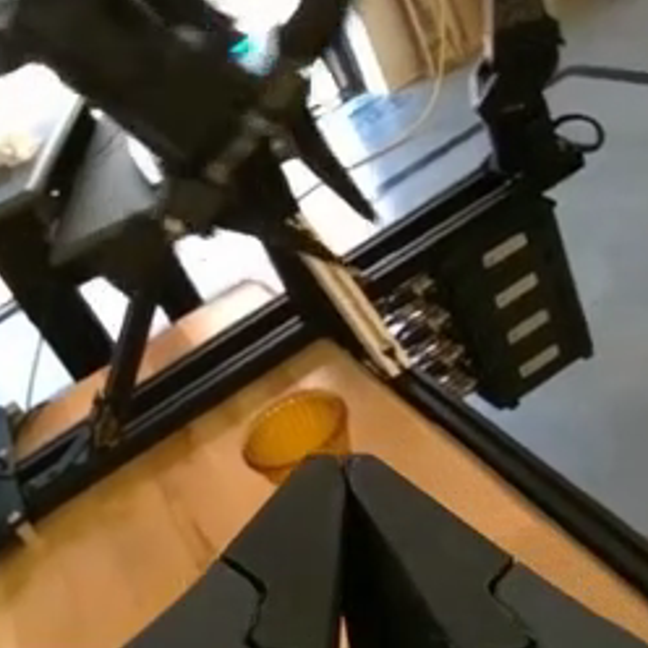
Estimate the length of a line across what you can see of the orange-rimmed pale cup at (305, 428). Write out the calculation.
Real span ≈ 6.8 cm
Edge pixels: (243, 456), (346, 411)
Apparent span = sqrt((346 - 243)^2 + (456 - 411)^2) = 112 px
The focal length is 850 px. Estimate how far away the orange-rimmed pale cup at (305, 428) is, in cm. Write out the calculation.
Depth = focal length * real span / apparent span = 850 * 6.8 / 112 = 51.6 cm
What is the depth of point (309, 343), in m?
0.748
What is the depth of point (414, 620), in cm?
7.0
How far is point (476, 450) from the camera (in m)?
0.559
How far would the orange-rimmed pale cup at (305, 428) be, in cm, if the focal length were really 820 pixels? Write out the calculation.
Depth = focal length * real span / apparent span = 820 * 6.8 / 112 = 49.8 cm
